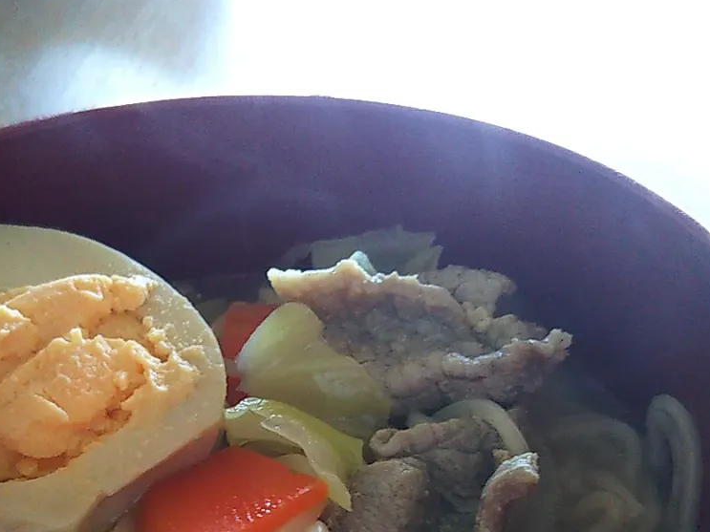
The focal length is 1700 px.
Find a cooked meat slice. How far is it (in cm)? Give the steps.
Location: (428, 333)
Endpoints: (271, 282), (555, 365)
Span in the image = sqrt((555 - 271)**2 + (365 - 282)**2) = 296 px
Actual span ~ 4.4 cm
Distance from the camera = focal length * actual span / span in the image = 1700 * 4.4 / 296 = 25.3 cm
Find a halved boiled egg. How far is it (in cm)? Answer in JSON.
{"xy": [34, 382], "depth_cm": 23.4}
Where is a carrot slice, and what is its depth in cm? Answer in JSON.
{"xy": [219, 513], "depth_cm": 23.2}
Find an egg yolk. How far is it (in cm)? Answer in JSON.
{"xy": [40, 377], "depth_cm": 23.5}
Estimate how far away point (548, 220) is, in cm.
25.4
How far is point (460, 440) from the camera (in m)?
0.241
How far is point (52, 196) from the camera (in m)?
0.262
